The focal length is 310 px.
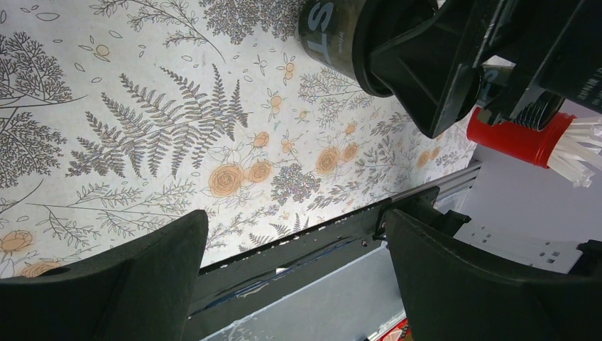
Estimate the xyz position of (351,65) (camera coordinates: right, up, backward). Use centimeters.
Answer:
(3.8, 8.4, -23.6)

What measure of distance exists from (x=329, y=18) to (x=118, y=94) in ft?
0.575

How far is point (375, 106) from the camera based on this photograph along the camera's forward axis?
42.5 centimetres

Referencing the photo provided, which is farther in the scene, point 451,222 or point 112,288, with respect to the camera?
point 451,222

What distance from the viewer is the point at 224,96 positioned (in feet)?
0.929

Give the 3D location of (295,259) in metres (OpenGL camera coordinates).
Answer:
(-0.011, -0.133, -0.475)

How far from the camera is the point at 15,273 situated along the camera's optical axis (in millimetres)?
243

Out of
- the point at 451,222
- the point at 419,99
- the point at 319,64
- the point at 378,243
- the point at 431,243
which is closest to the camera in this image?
the point at 431,243

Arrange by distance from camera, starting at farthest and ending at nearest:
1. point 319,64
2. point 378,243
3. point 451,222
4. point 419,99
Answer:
point 378,243 > point 451,222 > point 319,64 > point 419,99

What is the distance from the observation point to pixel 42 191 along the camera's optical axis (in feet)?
0.751

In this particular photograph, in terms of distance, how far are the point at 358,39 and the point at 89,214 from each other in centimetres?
26.1

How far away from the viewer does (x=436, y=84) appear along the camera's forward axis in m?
0.174

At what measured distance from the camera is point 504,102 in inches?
6.31

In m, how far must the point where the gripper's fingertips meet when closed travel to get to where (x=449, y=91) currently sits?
0.098

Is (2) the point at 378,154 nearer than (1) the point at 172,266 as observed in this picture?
No

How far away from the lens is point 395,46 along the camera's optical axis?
7.50 inches

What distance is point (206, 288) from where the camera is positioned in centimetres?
38.3

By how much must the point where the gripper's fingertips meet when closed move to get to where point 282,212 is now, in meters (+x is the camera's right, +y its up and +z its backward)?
(-0.024, -0.033, -0.259)

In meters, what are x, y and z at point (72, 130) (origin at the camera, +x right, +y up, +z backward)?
(-0.170, 0.032, -0.223)

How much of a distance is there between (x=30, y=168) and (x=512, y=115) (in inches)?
12.42

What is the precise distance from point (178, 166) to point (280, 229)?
0.180 meters

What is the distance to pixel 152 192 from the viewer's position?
0.283m

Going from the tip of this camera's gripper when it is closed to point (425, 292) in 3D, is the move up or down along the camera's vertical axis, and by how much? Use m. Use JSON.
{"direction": "down", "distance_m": 0.021}

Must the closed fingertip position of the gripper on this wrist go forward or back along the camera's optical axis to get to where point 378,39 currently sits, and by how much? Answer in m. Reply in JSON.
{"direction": "forward", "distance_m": 0.063}

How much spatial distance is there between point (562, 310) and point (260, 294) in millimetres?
446

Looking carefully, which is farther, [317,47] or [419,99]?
[317,47]

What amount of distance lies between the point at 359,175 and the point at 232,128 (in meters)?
0.241
